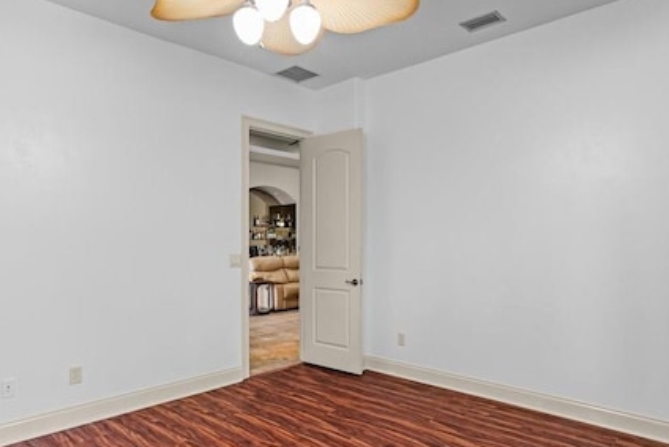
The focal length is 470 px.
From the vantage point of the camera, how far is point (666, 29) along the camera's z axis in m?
3.12

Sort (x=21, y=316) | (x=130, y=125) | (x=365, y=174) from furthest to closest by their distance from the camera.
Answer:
1. (x=365, y=174)
2. (x=130, y=125)
3. (x=21, y=316)

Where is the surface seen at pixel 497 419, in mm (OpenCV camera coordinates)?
(1213, 1458, 3424)

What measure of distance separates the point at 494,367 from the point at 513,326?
397 mm

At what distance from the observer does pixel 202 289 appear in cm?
416

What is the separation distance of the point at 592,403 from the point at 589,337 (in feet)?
1.56

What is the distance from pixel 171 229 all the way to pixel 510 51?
3176 millimetres

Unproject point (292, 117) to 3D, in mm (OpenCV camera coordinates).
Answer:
(-441, -1109, 5015)

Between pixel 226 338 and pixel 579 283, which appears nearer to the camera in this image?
pixel 579 283

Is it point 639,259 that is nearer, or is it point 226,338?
point 639,259

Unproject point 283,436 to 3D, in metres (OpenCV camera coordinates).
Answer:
(-0.35, 1.45, 3.13)

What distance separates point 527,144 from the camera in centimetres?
377

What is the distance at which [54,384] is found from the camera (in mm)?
3256

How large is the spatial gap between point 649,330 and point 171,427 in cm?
337

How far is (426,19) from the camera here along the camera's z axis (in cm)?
362

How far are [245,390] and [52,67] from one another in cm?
293

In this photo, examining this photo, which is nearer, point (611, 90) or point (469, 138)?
point (611, 90)

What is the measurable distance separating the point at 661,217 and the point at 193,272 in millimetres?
3577

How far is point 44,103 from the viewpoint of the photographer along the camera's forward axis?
3314 mm

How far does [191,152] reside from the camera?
163 inches

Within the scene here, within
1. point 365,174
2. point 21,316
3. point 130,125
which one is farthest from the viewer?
point 365,174

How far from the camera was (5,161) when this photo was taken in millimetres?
3131

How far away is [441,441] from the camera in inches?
120
